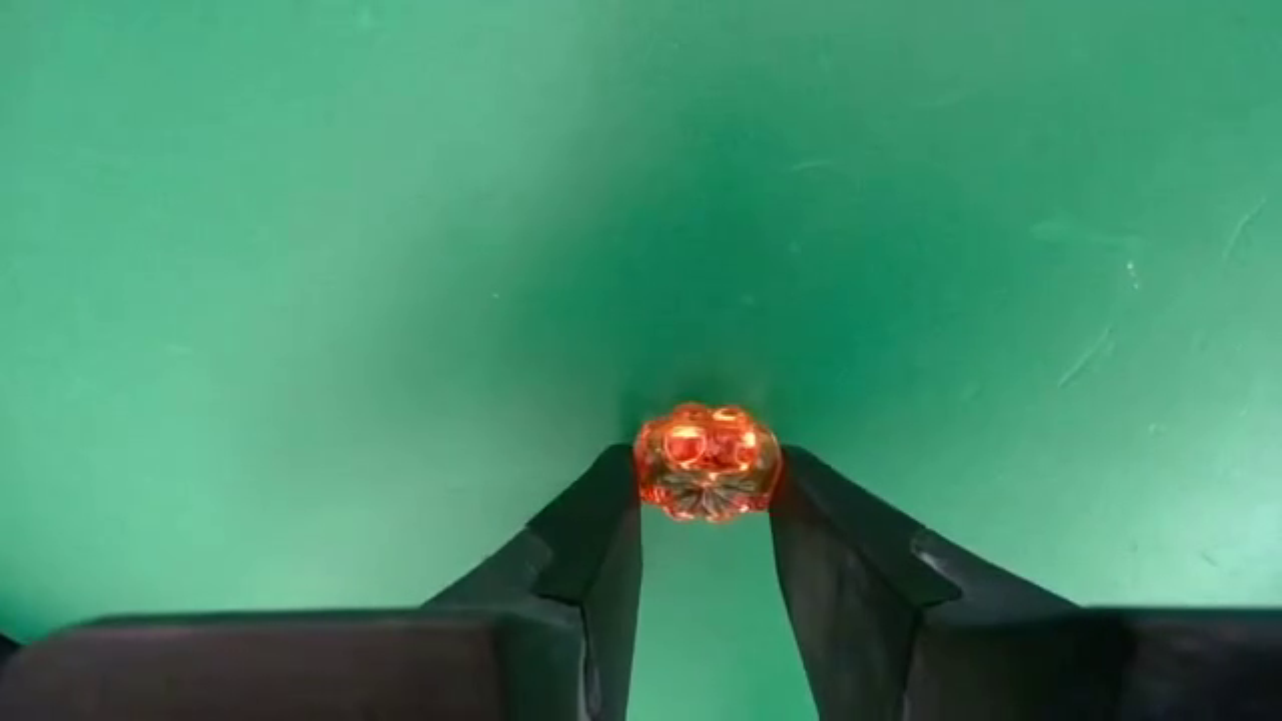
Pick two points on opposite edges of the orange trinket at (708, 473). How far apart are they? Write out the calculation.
Real size ≈ 1.9 cm
Edge pixels: (708, 407), (708, 521)
Apparent size = 521 - 407 = 114 px
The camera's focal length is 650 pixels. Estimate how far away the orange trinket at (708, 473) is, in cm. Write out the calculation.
Distance from the camera = focal length * real size / apparent size = 650 * 1.9 / 114 = 10.8 cm
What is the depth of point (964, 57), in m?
0.087
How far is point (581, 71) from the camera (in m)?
0.091
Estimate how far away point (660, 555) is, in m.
0.122
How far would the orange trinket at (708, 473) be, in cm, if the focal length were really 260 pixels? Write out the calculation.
Distance from the camera = focal length * real size / apparent size = 260 * 1.9 / 114 = 4.3 cm
